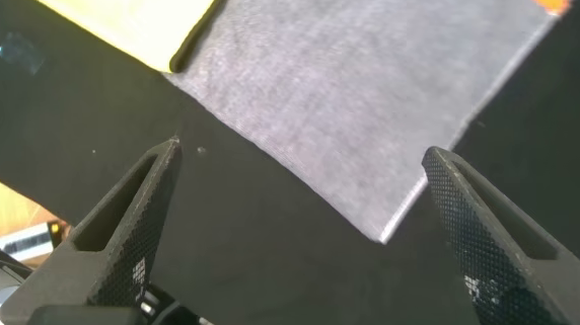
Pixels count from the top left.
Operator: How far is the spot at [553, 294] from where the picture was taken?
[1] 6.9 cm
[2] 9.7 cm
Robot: 1
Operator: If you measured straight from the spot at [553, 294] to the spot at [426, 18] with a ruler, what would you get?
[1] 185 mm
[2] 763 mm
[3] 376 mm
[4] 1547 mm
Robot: 3
